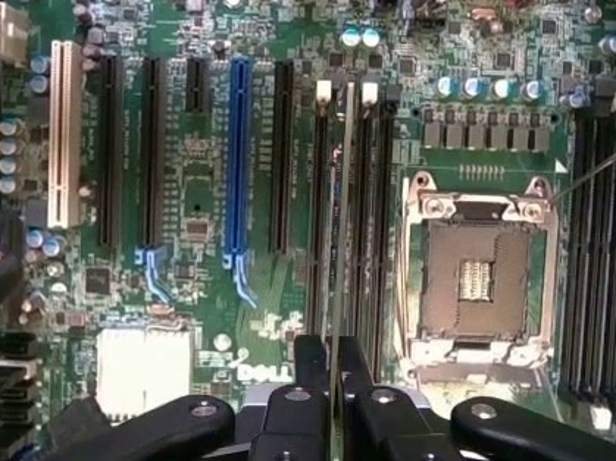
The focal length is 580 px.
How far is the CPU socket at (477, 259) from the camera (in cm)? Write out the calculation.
Actual span ≈ 8.2 cm
Endpoints: (472, 363), (481, 193)
Span in pixels = √((481 − 472)² + (363 − 193)²) = 170 px
Distance = focal length × actual span / span in pixels = 580 × 8.2 / 170 = 28.0 cm
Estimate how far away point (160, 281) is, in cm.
28.2
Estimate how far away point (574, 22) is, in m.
0.27
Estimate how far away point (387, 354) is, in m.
0.28
